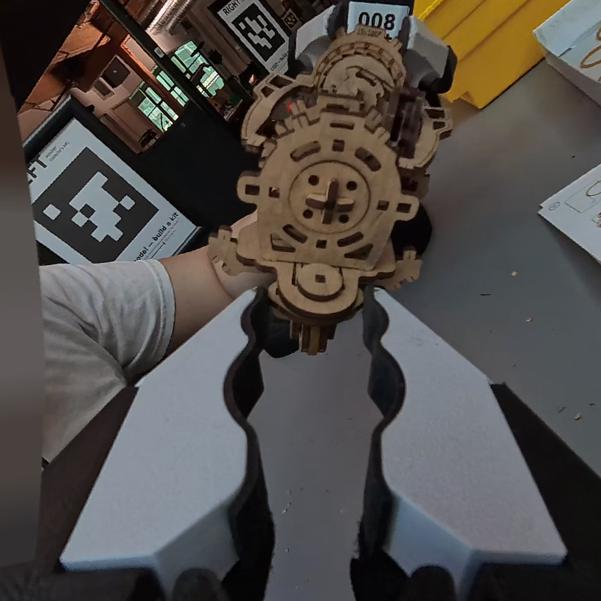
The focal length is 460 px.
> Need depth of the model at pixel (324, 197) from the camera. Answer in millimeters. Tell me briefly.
Measured from the camera, the model at pixel (324, 197) is 130 mm away.
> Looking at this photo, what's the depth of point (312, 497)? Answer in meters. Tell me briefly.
Point (312, 497) lies at roughly 0.255 m from the camera.
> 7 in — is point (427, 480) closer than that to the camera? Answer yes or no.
Yes
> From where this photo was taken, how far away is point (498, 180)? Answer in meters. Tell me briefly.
The z-distance from the camera to point (498, 180) is 0.343 m.
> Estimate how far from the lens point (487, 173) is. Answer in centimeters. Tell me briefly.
In camera coordinates, point (487, 173) has a depth of 36.3 cm.
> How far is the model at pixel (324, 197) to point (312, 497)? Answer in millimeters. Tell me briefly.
Straight-line distance, the model at pixel (324, 197) to point (312, 497): 190 mm.
